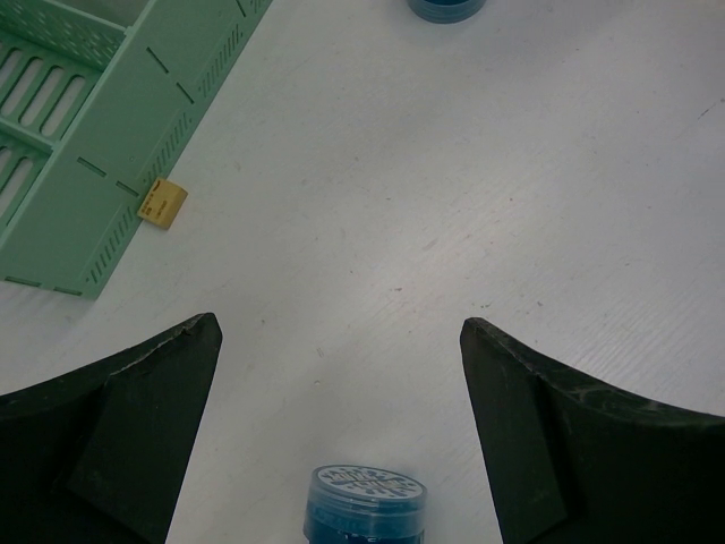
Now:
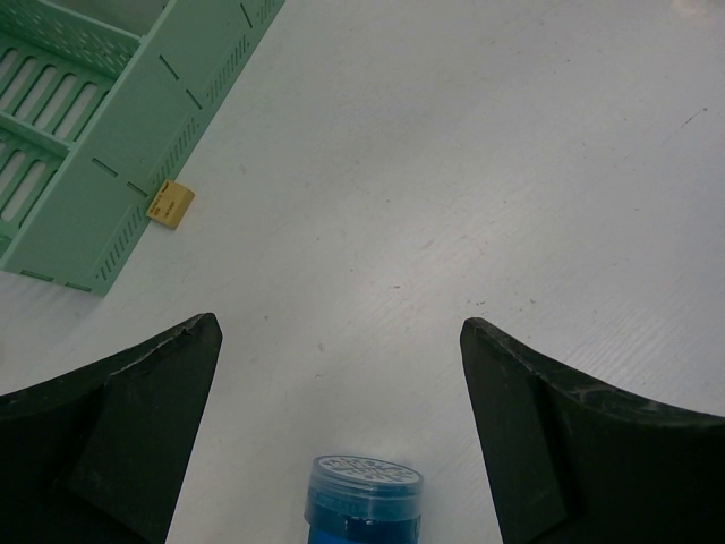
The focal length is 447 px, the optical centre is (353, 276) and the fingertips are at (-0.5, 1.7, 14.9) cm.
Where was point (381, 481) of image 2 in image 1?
[383, 496]
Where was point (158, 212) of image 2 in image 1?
[149, 212]
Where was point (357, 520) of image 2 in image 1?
[358, 537]
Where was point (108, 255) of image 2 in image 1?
[98, 257]
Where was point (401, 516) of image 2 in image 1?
[404, 532]
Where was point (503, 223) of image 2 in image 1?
[509, 222]
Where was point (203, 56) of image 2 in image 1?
[194, 47]
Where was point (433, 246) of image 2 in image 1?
[436, 246]
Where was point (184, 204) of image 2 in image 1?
[176, 203]
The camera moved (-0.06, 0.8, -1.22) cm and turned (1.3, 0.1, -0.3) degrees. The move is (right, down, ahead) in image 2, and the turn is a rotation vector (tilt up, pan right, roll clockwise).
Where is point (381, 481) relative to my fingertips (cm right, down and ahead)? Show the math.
Same point in image 1: (383, 496)
Lens distortion: small
Without the rotation = (383, 496) rotated by (-1.3, -0.1, 0.3) degrees = (381, 509)
Disparity in y = 509 − 481 = 28 px
Pixels from centre = 509 − 276 = 233 px
Depth = (focal length × move down − pixels from centre × move ahead) ÷ disparity = (447 × 0.8 − 233 × (-1.22)) ÷ 28 = (357.6 − (-284.26)) ÷ 28 = 641.86 ÷ 28 = 22.9 cm
Right of the camera = (x − centre x) × depth ÷ focal length = (381 − 353) × 22.9 ÷ 447 = 1.4 cm
Down from the camera = (y − centre y) × depth ÷ focal length = (481 − 276) × 22.9 ÷ 447 = 10.5 cm
Offset = (right, down, depth) − fingertips = (1.4, 10.5, 22.9) − (-0.5, 1.7, 14.9) = (1.9, 8.8, 8.0) cm
Between the fingers? no
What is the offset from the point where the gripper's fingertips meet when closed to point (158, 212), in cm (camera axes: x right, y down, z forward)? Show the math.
Same point in image 1: (149, 212)
Lens distortion: small
Without the rotation = (149, 212) rotated by (-1.3, -0.1, 0.3) degrees = (149, 221)
Disparity in x = 149 − 158 = -9 px, too small to triangulate
Depth by eye ≈ 33.3 cm
Right of the camera ≈ -14.7 cm
Down from the camera ≈ -4.8 cm
Offset = (right, down, depth) − fingertips = (-14.7, -4.8, 33.3) − (-0.5, 1.7, 14.9) = (-14.2, -6.5, 18.4) cm
Between the fingers? no
